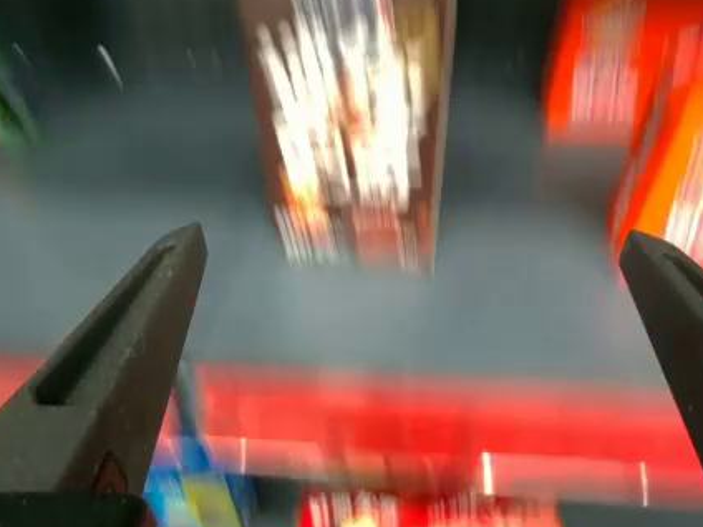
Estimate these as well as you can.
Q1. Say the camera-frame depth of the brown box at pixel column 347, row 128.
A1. The distance from the camera to the brown box at pixel column 347, row 128 is 0.289 m.

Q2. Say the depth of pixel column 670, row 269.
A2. The distance from the camera to pixel column 670, row 269 is 0.102 m.

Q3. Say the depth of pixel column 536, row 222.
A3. The distance from the camera to pixel column 536, row 222 is 0.329 m.

